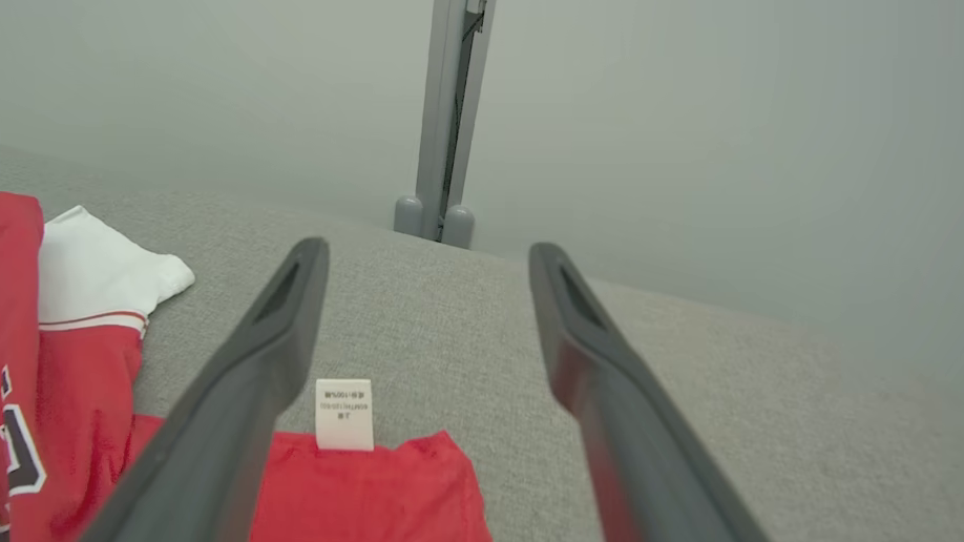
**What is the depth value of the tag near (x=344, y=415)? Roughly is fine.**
Approximately 9 in.

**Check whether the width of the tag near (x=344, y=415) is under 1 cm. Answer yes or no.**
No.

